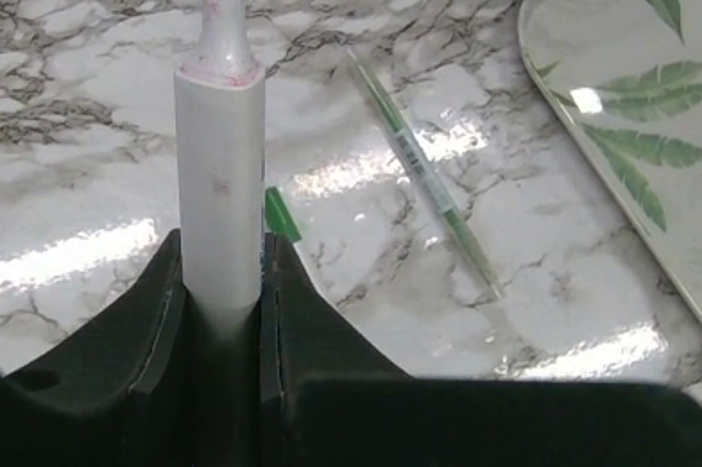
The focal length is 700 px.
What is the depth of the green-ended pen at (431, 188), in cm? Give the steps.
Actual size ≈ 14.6 cm
Endpoints: (351, 51), (491, 290)
Size in pixels = √((491 − 351)² + (290 − 51)²) = 277 px
Depth = focal length × actual size / size in pixels = 700 × 14.6 / 277 = 36.9 cm
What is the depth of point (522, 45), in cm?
38.0
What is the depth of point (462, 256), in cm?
36.8
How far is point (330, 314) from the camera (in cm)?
9.7
